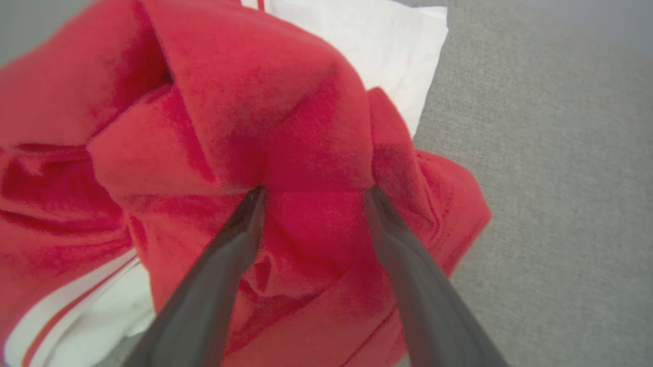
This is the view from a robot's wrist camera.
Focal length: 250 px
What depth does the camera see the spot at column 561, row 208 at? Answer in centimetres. Around 14.5 cm.
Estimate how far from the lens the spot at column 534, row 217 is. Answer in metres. Around 0.142 m.
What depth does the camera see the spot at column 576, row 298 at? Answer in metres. Around 0.130 m.
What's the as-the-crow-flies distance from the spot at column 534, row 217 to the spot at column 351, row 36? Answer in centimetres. Around 16.6 cm.
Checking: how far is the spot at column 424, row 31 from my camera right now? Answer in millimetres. Around 182 mm.
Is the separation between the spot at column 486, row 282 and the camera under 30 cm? Yep.
